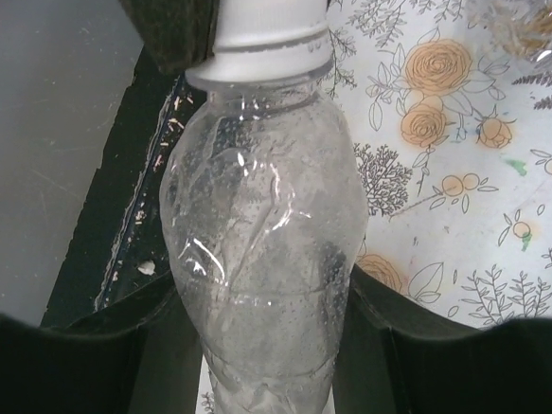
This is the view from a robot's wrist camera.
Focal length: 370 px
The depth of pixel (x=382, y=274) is 221 millimeters.
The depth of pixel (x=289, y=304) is 84 millimeters.
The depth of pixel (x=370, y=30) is 262 millimeters.
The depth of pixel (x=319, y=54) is 74 millimeters.
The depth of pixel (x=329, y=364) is 98 millimeters.
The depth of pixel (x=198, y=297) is 88 millimeters.
